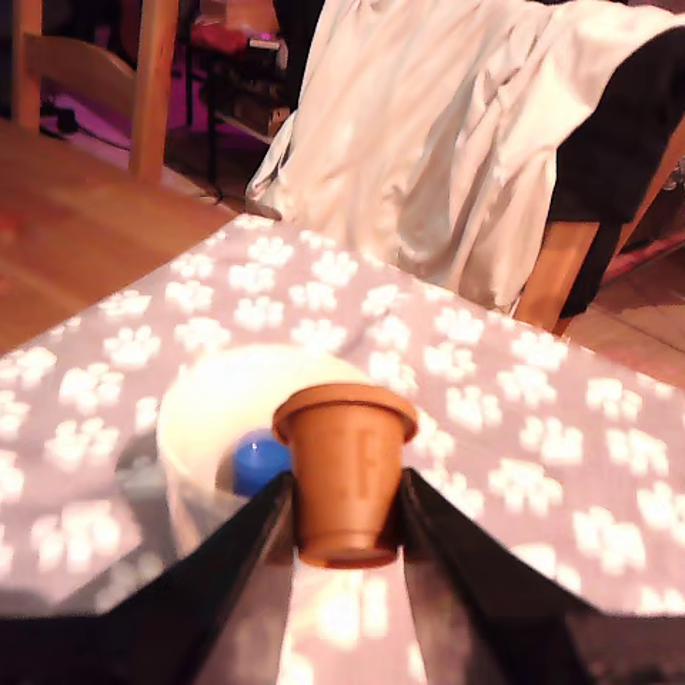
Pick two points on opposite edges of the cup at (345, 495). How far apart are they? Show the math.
Actual size ≈ 3.5 cm
Edge pixels: (345, 384), (345, 567)
Size in pixels = 567 − 384 = 183 px
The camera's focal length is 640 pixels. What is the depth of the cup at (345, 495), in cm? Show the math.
Depth = focal length × actual size / size in pixels = 640 × 3.5 / 183 = 12.2 cm
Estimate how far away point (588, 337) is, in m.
1.755
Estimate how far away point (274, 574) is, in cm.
10.1
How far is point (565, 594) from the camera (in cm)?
8.1
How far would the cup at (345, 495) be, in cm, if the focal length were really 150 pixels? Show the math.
Depth = focal length × actual size / size in pixels = 150 × 3.5 / 183 = 2.9 cm
